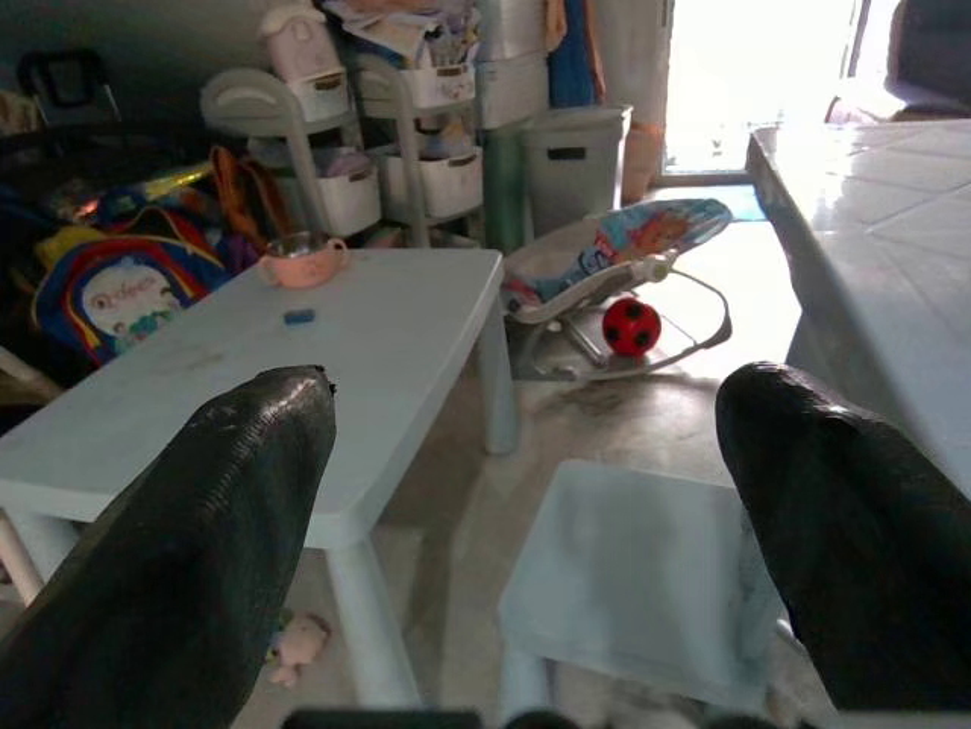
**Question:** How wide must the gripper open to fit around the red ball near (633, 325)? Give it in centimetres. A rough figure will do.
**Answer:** About 14 centimetres across.

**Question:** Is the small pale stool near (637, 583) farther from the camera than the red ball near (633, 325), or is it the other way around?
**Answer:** Probably the red ball.

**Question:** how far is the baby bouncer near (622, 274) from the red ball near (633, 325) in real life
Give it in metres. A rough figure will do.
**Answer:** 0.13 metres

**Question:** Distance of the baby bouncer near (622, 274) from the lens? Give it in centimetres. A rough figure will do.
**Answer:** Maybe 138 centimetres.

